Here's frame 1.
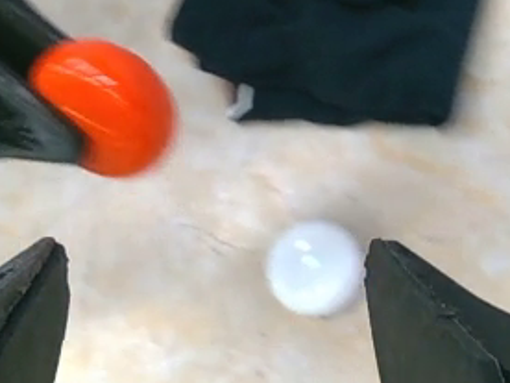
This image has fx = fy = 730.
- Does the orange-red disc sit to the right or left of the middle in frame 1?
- Left.
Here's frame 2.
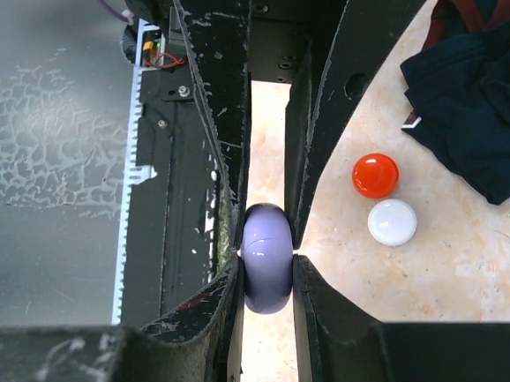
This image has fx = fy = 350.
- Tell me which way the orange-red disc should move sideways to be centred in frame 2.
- Left.
